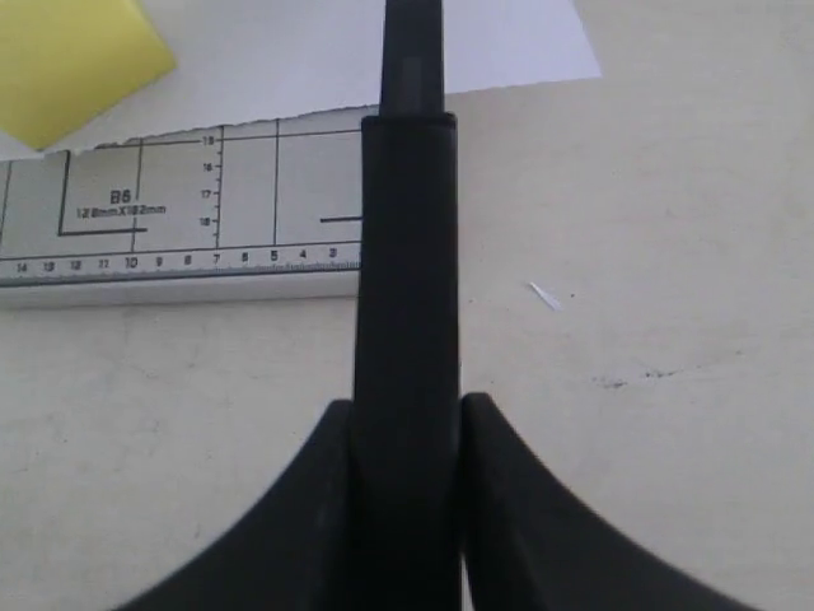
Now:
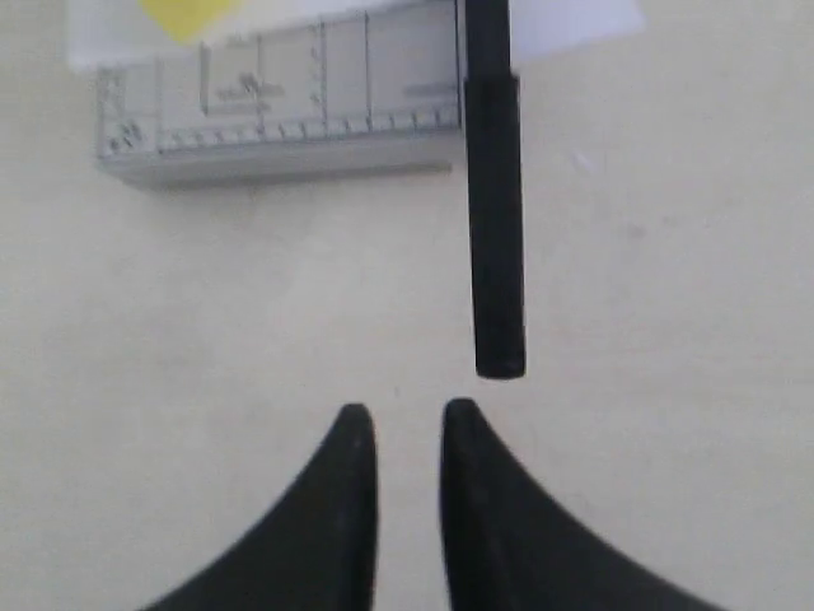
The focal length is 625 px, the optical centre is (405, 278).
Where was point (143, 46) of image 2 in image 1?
out of view
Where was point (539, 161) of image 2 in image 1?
[493, 295]
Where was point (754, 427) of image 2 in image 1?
out of view
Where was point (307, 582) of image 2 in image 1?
on the gripper
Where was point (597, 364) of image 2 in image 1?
hidden
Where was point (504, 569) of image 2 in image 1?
on the gripper
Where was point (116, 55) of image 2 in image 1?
out of view
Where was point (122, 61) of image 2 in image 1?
out of view
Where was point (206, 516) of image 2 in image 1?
out of view
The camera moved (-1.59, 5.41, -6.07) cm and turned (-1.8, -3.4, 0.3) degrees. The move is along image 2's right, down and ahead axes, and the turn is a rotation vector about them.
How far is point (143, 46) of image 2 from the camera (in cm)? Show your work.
Match in image 1: out of view, so can't triangulate
Depth ≈ 29.8 cm
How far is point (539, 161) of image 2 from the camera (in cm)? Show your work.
Match in image 1: (493, 295)
Lens distortion: small
With the camera's turn undone = (493, 295) rotated by (1.8, 3.4, -0.3) degrees = (531, 275)
Parallax in y = 275 - 161 = 114 px
Pixels from centre = 275 - 278 = -3 px
Depth = (focal length × move down - pixels from centre × move ahead) / parallax = (625 × 5.41 - (-3) × (-6.07)) / 114 = (3381.25 - 18.21) / 114 = 3363.04 / 114 = 29.5 cm
